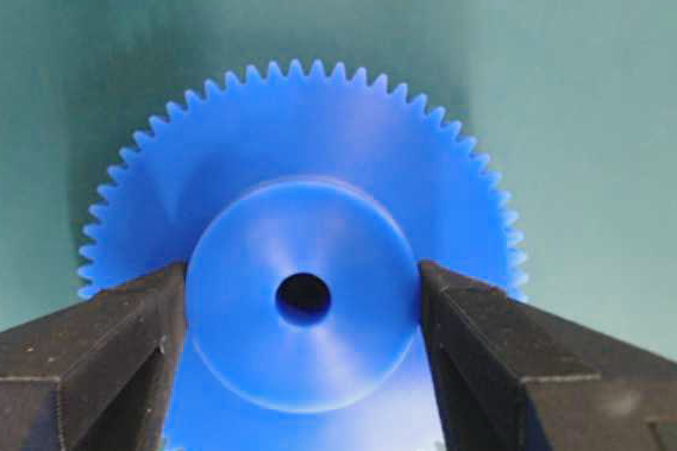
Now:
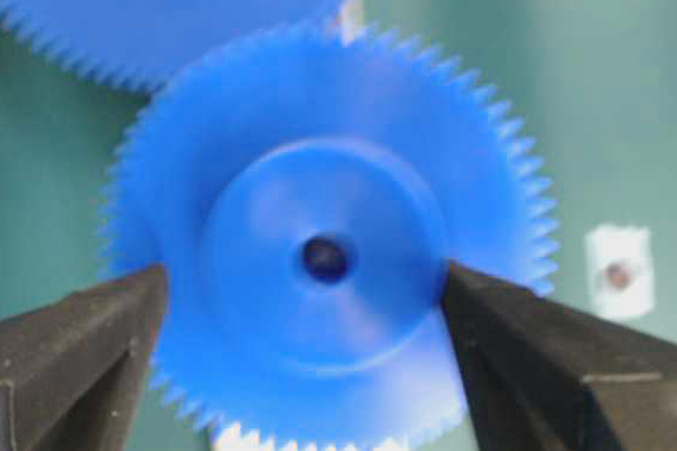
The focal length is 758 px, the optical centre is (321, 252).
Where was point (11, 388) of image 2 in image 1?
on the gripper
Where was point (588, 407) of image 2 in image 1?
on the gripper
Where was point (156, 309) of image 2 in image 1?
moved
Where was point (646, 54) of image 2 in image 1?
out of view
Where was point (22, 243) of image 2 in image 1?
out of view
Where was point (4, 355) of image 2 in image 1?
on the gripper
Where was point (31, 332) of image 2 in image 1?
on the gripper
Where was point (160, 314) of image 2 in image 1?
moved
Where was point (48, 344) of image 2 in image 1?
on the gripper
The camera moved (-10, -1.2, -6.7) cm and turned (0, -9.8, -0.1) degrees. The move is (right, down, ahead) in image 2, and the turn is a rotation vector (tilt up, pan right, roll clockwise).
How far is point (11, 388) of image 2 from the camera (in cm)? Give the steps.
Match in image 1: it moves with the camera, so can't triangulate
Depth ~ 9.7 cm
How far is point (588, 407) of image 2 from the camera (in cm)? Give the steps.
Match in image 1: it moves with the camera, so can't triangulate
Depth ~ 9.3 cm
